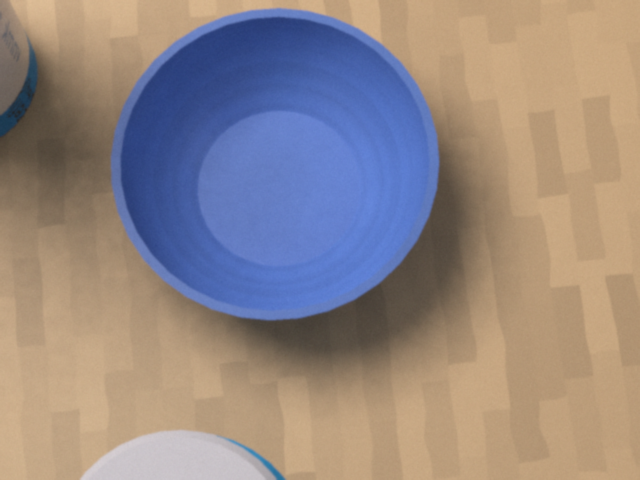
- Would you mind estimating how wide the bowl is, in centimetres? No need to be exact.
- 10 cm
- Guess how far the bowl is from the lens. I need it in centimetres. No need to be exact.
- 53 cm
